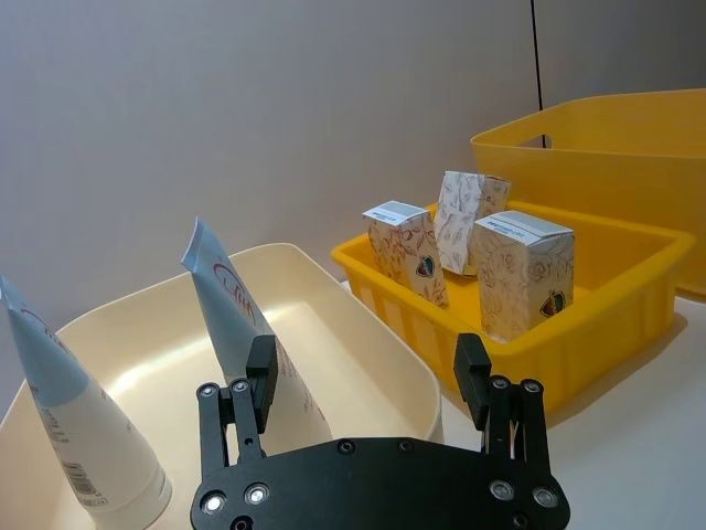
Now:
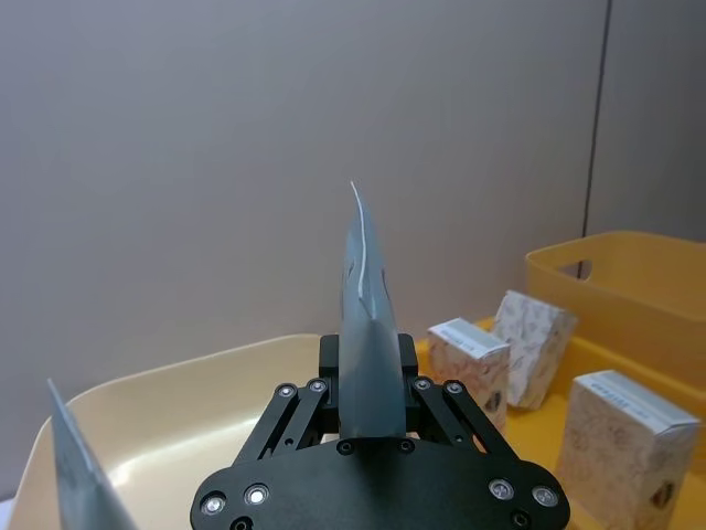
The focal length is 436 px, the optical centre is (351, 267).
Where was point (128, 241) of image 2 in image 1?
[82, 181]
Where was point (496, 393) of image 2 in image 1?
[427, 258]
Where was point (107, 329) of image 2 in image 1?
[86, 262]
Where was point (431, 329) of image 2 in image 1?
[365, 213]
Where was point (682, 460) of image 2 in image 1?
[564, 270]
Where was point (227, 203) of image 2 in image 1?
[162, 134]
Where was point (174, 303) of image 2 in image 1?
[138, 231]
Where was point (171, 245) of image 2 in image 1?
[121, 180]
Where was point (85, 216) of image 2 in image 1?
[38, 165]
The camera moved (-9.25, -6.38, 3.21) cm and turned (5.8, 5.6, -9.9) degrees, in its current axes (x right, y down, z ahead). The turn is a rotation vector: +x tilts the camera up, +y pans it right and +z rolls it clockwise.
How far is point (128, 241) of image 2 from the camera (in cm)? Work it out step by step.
Match in image 1: (82, 181)
Lens distortion: small
Corrected for the turn = (82, 181) rotated by (-5.8, -5.6, 9.9) degrees = (42, 171)
Shift in x = 42 - 128 = -86 px
Pixels from centre = 42 - 351 = -309 px
Depth = (focal length * move right - pixels from centre * move ahead) / shift = (436 * (-9.25) - (-309) * 3.21) / (-86) = (-4033 - (-991.89)) / (-86) = -3041.11 / (-86) = 35.4 cm
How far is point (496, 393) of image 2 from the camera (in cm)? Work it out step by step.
Match in image 1: (427, 258)
Lens distortion: small
Corrected for the turn = (427, 258) rotated by (-5.8, -5.6, 9.9) degrees = (381, 311)
Shift in x = 381 - 496 = -115 px
Pixels from centre = 381 - 351 = 30 px
Depth = (focal length * move right - pixels from centre * move ahead) / shift = (436 * (-9.25) - 30 * 3.21) / (-115) = (-4033 - 96.3) / (-115) = -4129.3 / (-115) = 35.9 cm
